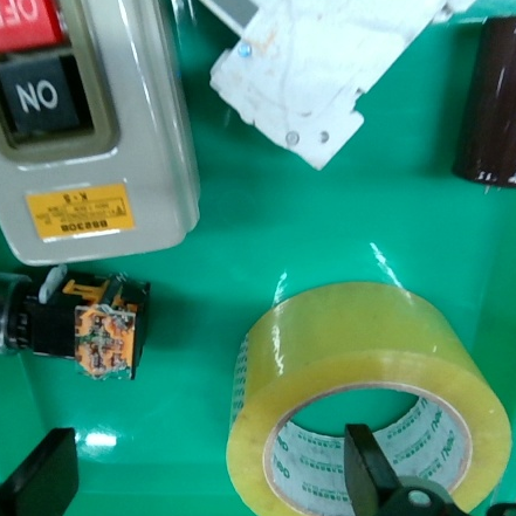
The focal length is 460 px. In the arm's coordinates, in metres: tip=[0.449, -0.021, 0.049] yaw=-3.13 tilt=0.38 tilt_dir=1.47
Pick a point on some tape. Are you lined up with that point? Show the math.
Tape: pixel (356, 335)
Spot straight below the gripper: (223, 341)
Gap right in the picture ≈ 0.052 m
Gap up in the picture ≈ 0.029 m
Picture right, in the arm's axes = (cos(yaw), sin(yaw)) = (cos(-3.13), sin(-3.13)) = (-1.000, -0.012)
Picture up, in the arm's axes = (-sin(yaw), cos(yaw)) = (0.012, -1.000)
Move = gap right × picture right + gap up × picture up = 0.052 × (-1.000, -0.012) + 0.029 × (0.012, -1.000) = (-0.052, -0.030) m
Goal = tip + move = (0.449, -0.021) + (-0.052, -0.030) = (0.397, -0.051) m
Length of the move = √((-0.052)² + (-0.030)²) = 0.060 m
Lined up (within 0.02 m)? 0.060 ≥ 0.02, so no
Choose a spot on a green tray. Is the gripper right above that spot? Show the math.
Green tray: pixel (507, 261)
Spot straight below the gripper: (223, 341)
Gap right in the picture ≈ 0.119 m
Gap up in the picture ≈ 0.045 m
Picture right, in the arm's axes = (cos(yaw), sin(yaw)) = (cos(-3.13), sin(-3.13)) = (-1.000, -0.012)
Picture up, in the arm's axes = (-sin(yaw), cos(yaw)) = (0.012, -1.000)
Move = gap right × picture right + gap up × picture up = 0.119 × (-1.000, -0.012) + 0.045 × (0.012, -1.000) = (-0.118, -0.046) m
Goal = tip + move = (0.449, -0.021) + (-0.118, -0.046) = (0.331, -0.067) m
Length of the move = √((-0.118)² + (-0.046)²) = 0.127 m
Lined up (within 0.02 m)? 0.127 ≥ 0.02, so no
